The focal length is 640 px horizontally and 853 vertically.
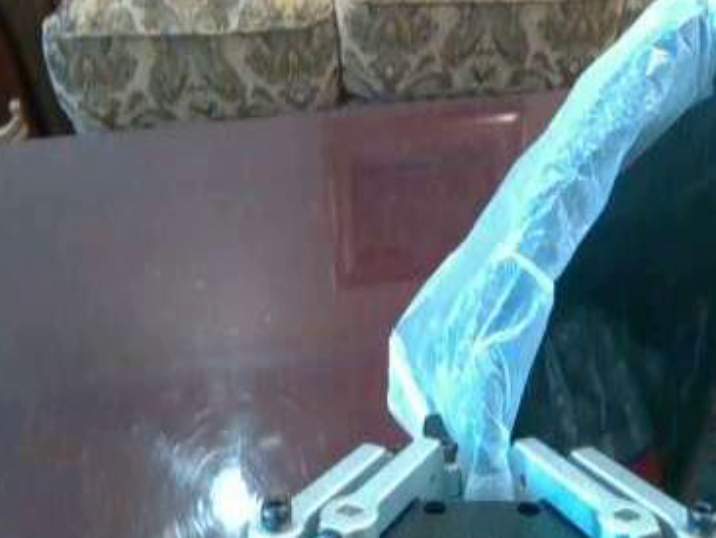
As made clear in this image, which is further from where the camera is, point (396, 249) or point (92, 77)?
point (92, 77)

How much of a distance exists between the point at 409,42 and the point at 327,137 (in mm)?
419

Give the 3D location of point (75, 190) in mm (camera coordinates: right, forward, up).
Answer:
(-329, 788, 71)

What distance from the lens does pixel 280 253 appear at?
699mm

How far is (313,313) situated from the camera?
2.110 ft

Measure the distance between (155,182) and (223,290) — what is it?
17.9 centimetres

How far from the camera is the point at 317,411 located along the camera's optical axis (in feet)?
1.883

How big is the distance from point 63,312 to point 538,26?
879 millimetres

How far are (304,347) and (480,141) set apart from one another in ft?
1.053

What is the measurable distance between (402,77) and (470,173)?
48.2 cm

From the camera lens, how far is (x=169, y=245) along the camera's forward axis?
2.365 ft

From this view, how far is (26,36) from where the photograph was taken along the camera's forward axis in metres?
1.209

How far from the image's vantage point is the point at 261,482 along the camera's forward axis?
538 mm

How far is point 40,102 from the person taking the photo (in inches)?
50.08

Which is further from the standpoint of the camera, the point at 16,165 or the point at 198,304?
the point at 16,165

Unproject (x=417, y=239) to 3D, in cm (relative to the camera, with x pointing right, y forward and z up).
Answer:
(6.7, 69.9, 2.5)

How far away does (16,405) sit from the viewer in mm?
608

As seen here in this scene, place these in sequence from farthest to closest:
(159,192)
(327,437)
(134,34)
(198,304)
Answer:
(134,34)
(159,192)
(198,304)
(327,437)

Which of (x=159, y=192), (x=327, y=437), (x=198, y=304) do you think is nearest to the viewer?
(x=327, y=437)

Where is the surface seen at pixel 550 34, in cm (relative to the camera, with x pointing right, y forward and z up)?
(36.6, 116.2, 33.6)

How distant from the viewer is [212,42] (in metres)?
1.167

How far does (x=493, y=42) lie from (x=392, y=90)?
0.675ft

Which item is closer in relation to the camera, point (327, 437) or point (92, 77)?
point (327, 437)
